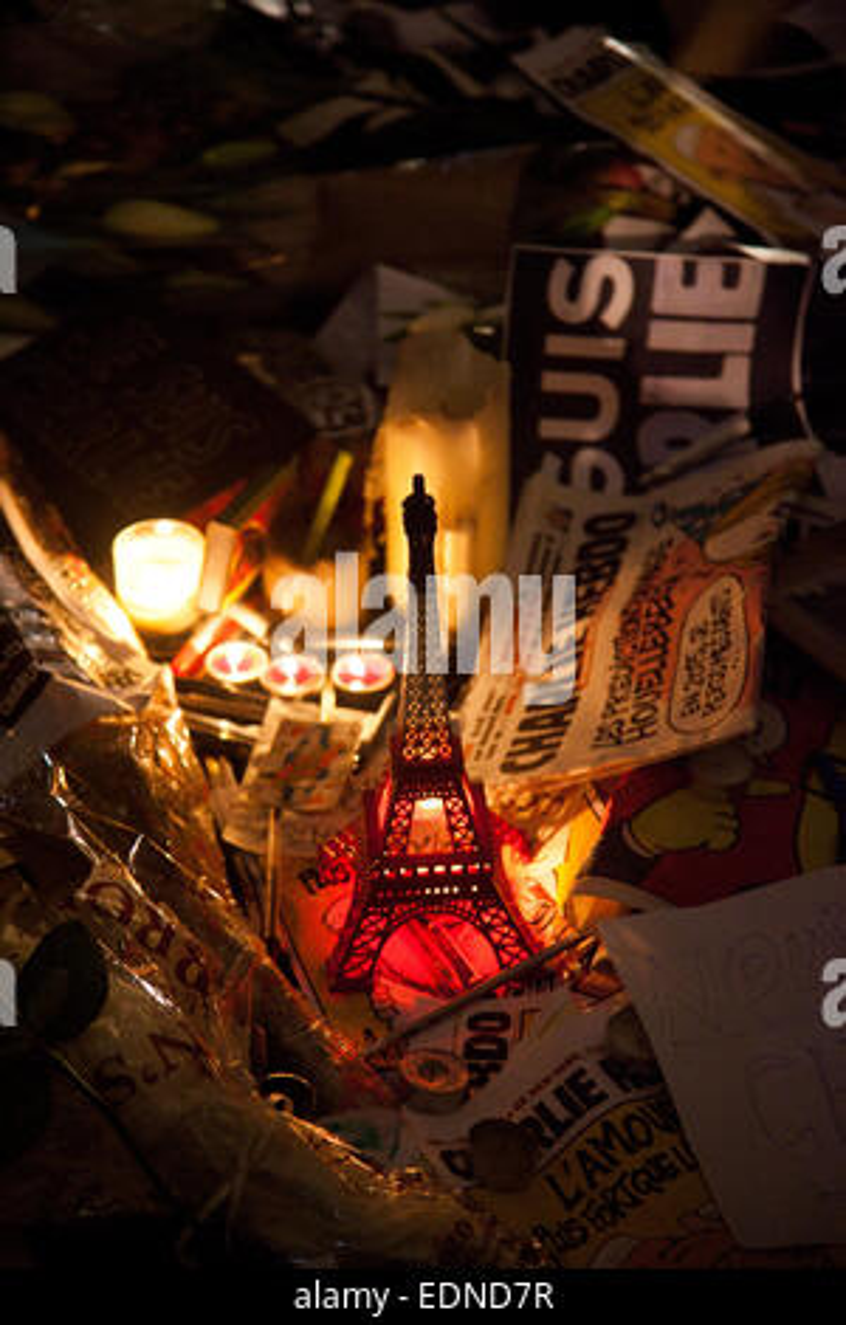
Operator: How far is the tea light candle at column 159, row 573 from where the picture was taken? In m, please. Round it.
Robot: 1.3
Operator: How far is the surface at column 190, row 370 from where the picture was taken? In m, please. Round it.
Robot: 1.5
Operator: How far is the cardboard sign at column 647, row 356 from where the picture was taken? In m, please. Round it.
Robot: 1.4
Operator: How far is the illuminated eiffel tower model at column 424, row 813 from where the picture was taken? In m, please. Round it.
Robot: 1.2
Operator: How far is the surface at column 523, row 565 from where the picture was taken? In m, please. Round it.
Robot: 1.3
